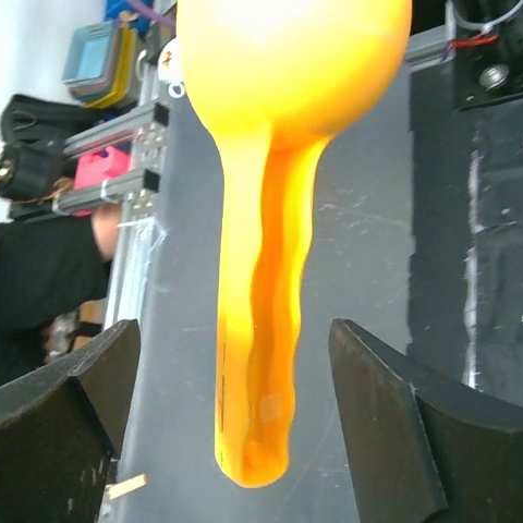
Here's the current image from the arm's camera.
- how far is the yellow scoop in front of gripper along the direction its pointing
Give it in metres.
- 0.026 m
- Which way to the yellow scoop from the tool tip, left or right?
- Right
